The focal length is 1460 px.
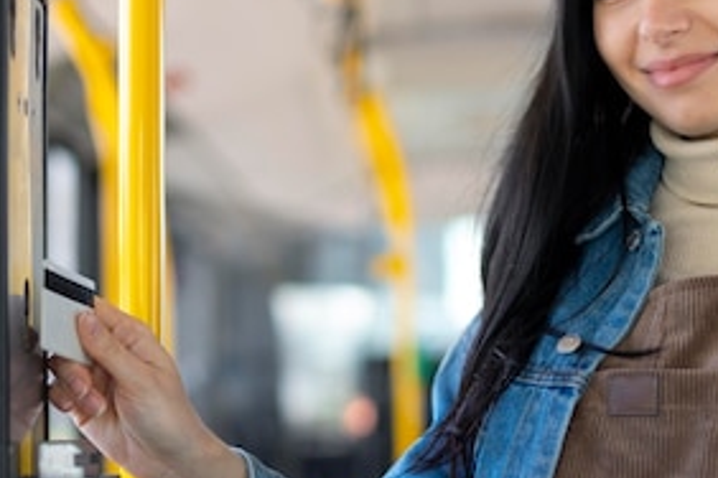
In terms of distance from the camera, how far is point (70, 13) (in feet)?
10.3

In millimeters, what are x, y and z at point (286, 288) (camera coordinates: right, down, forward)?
(-627, 433, 12792)

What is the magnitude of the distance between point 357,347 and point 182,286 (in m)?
3.01

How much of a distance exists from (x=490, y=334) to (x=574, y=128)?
0.82 feet

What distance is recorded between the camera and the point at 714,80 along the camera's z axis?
139 centimetres

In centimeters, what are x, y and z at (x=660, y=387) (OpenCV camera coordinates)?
(28, 14, 134)

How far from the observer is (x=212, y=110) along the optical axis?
6397 millimetres

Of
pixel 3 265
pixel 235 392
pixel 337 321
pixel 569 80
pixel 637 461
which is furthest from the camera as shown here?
pixel 337 321

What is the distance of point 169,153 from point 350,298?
19.9ft

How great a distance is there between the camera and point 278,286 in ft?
41.4

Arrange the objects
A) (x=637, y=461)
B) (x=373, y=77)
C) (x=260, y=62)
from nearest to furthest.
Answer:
(x=637, y=461) < (x=260, y=62) < (x=373, y=77)

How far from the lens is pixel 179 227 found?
9740 millimetres

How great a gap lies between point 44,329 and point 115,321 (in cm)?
17

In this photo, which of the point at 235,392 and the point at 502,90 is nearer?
the point at 502,90

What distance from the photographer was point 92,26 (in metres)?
4.17

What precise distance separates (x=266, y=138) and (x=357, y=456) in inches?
105

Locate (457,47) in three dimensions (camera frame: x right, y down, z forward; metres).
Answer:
(0.43, -0.84, 6.36)

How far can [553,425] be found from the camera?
4.58ft

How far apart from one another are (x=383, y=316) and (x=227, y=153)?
5.68m

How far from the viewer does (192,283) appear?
429 inches

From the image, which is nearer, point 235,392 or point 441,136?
point 441,136

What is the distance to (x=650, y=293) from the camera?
1.41m
